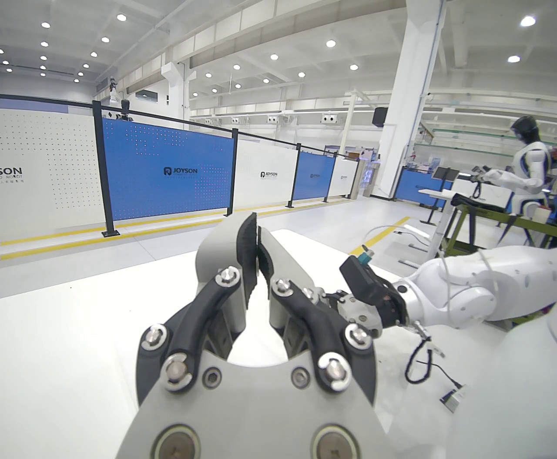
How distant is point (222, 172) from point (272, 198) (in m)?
1.11

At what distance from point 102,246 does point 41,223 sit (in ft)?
1.63

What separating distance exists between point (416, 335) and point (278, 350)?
31.2 cm

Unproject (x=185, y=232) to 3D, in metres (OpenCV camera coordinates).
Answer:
(-0.822, 0.008, 2.169)

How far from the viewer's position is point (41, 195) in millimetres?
1502

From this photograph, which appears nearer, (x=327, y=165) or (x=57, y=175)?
(x=57, y=175)

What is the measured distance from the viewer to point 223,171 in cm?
263.8

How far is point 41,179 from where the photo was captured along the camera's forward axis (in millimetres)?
1470

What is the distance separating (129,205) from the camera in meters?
1.99

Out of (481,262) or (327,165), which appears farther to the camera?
(327,165)

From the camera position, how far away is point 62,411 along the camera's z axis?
220mm

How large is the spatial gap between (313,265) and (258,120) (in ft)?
22.22

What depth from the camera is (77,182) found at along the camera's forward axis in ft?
5.40

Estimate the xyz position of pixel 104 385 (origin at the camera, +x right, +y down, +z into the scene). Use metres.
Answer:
(-0.216, 0.209, 0.262)

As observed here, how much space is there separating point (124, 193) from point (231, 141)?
4.456 feet

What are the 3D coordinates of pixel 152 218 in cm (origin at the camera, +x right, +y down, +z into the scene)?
(-121.2, -14.3, 223.4)

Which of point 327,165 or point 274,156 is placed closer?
point 274,156

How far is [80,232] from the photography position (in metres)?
1.78

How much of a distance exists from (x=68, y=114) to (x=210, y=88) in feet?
21.51

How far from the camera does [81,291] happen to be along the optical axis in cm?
42.5

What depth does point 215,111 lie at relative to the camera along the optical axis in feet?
21.68

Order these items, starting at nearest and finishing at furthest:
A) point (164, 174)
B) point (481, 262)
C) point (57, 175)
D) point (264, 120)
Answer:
1. point (481, 262)
2. point (57, 175)
3. point (164, 174)
4. point (264, 120)

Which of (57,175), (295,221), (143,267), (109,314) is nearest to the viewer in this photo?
(109,314)
